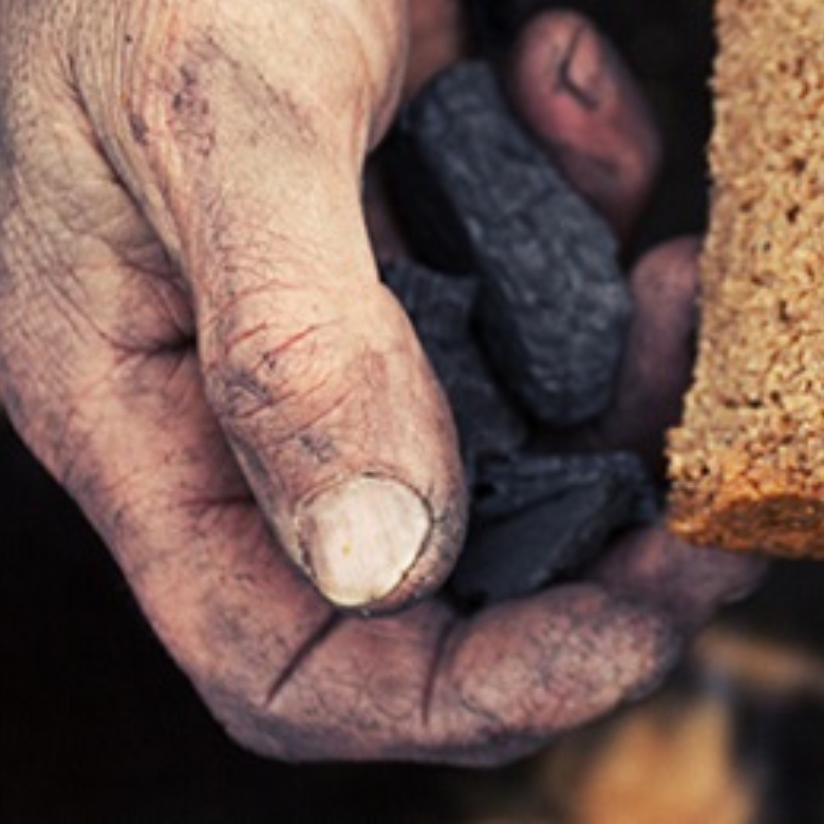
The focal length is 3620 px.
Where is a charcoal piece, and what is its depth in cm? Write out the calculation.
Location: (511, 245)
Opposite edges: (426, 87), (600, 410)
Apparent size = √((600 - 426)² + (410 - 87)²) = 367 px
Real size ≈ 4.3 cm
Distance from the camera = focal length × real size / apparent size = 3620 × 4.3 / 367 = 42.4 cm
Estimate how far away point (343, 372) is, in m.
0.372
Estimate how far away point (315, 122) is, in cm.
38.7
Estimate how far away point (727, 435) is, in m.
0.403
